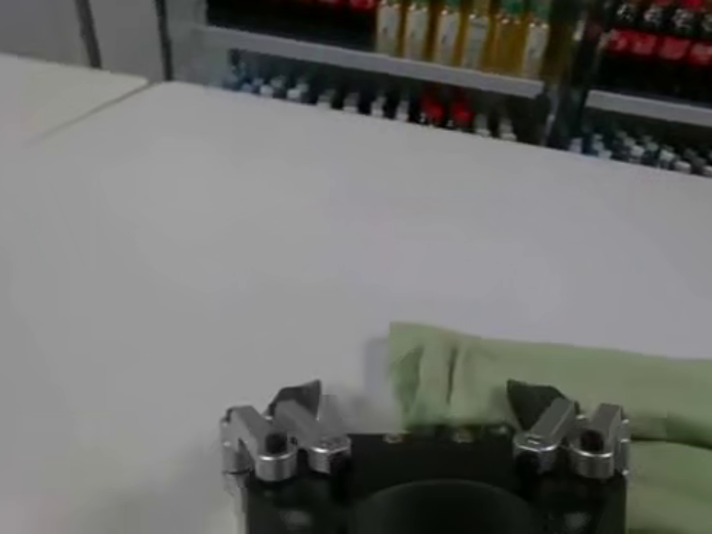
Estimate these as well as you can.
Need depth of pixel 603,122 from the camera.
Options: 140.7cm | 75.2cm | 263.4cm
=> 140.7cm
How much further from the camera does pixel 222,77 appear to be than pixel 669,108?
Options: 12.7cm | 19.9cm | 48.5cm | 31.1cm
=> 31.1cm
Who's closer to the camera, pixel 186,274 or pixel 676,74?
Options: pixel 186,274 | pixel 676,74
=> pixel 186,274
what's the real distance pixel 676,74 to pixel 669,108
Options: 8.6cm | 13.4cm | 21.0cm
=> 8.6cm
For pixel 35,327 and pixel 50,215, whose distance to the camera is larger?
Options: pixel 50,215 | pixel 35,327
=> pixel 50,215
